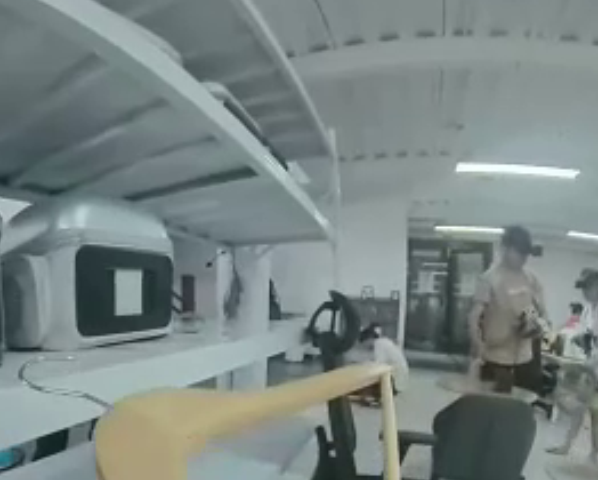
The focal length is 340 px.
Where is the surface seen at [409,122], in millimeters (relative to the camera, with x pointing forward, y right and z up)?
(3570, 1043, 1108)

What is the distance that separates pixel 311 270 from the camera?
5160 mm

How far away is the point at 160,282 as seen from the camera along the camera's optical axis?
609 millimetres

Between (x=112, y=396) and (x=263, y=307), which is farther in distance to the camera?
(x=263, y=307)

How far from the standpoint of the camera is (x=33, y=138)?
0.563 m

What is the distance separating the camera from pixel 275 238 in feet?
5.546

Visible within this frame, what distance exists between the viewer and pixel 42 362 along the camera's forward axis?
12.11 inches

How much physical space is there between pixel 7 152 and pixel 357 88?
2846 mm

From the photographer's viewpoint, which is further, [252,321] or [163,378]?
[252,321]

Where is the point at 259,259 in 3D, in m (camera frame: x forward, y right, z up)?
(1.942, -0.211, -0.100)

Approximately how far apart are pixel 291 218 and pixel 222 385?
1097mm

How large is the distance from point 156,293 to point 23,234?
0.254 m

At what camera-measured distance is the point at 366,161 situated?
14.260 ft

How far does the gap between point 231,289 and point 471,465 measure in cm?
142.2

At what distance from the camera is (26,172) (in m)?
0.689

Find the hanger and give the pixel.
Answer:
[217,414]

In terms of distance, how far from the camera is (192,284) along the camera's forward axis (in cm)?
454.6

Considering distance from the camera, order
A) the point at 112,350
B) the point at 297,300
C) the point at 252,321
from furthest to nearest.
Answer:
the point at 297,300 > the point at 252,321 > the point at 112,350
